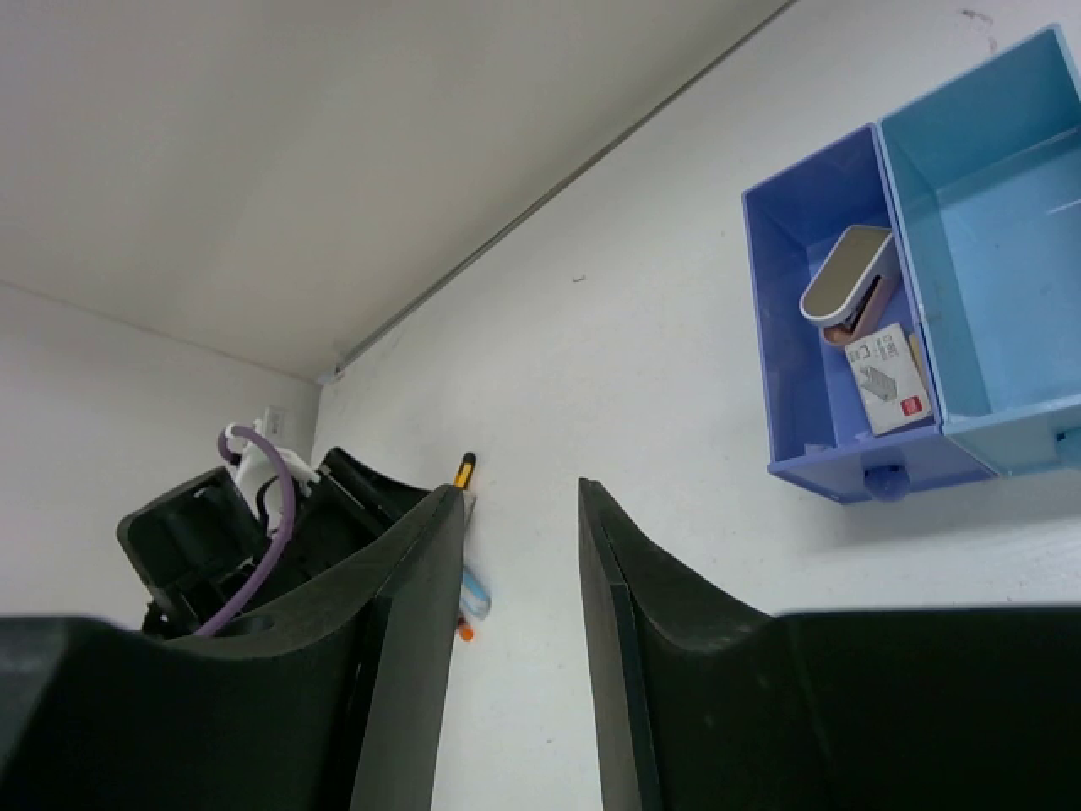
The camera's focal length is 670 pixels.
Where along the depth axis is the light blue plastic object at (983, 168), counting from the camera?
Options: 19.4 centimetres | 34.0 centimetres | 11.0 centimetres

34.0 centimetres

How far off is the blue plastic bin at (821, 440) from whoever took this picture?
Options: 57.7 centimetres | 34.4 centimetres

34.4 centimetres

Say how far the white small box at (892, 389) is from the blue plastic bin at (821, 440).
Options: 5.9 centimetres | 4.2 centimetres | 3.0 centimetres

4.2 centimetres

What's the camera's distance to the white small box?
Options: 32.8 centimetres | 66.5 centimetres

32.8 centimetres

